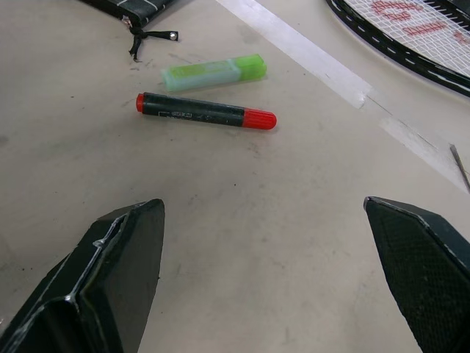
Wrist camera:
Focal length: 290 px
is the red marker over 3 cm wide
A: No
B: Yes
A
What's the end-to-end length of the red marker?
A: 11.6 cm
B: 6.0 cm
C: 22.4 cm
A
